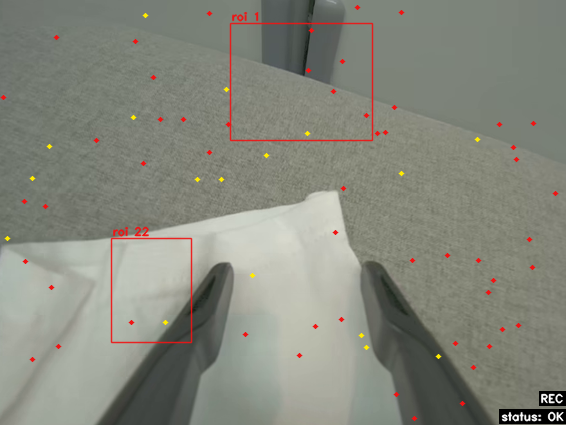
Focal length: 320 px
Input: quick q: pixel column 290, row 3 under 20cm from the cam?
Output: No
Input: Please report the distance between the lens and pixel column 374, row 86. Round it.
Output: 49cm
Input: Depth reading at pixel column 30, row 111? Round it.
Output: 13cm
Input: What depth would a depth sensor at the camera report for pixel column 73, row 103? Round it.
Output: 14cm
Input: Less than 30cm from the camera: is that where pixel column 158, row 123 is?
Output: Yes
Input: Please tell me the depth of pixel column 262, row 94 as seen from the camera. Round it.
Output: 15cm
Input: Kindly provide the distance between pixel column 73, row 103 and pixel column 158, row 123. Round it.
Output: 4cm
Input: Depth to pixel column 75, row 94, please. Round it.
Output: 14cm
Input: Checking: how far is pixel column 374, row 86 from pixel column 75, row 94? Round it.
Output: 44cm
